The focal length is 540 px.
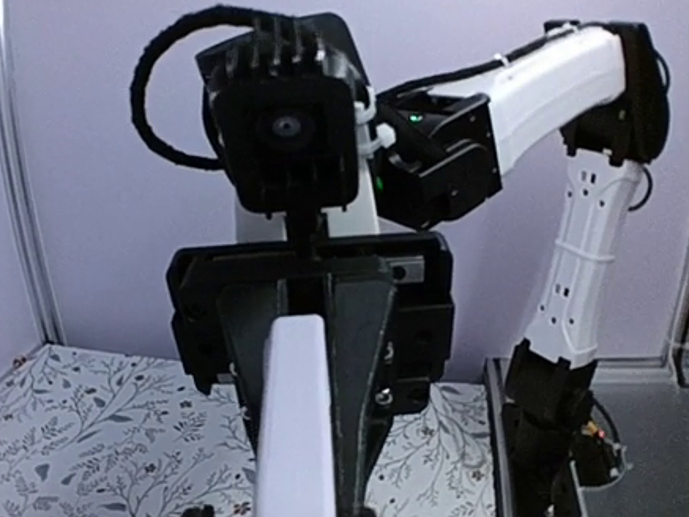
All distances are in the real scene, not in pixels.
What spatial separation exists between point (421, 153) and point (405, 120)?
20 millimetres

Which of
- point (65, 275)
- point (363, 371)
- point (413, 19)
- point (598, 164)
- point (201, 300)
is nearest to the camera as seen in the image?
point (363, 371)

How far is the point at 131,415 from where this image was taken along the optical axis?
2.107ft

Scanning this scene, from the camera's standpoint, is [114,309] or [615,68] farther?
[114,309]

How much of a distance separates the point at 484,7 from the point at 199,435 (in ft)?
2.048

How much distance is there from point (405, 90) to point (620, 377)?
57.8 cm

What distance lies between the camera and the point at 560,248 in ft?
1.526

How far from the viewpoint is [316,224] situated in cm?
17.8

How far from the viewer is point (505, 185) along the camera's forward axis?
674 mm

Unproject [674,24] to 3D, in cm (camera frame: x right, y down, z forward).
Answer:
(42.6, -29.0, 55.4)

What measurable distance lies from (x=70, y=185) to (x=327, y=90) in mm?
766

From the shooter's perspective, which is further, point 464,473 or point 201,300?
point 464,473

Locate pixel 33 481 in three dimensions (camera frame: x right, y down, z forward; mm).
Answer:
(-349, 260, 506)

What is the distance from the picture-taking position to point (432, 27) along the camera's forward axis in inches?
24.04

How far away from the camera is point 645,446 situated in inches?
21.88

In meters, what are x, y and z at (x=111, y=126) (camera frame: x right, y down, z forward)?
(-0.337, -0.194, 0.716)

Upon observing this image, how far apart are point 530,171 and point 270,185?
0.582m

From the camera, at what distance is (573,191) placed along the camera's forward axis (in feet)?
1.479

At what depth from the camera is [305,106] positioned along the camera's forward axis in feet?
0.428

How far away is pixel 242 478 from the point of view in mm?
543

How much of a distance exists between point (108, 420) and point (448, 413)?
0.437 meters

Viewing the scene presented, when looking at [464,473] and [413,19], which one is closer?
[464,473]

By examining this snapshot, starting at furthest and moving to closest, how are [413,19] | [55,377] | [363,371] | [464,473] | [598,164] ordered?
[55,377] → [413,19] → [464,473] → [598,164] → [363,371]
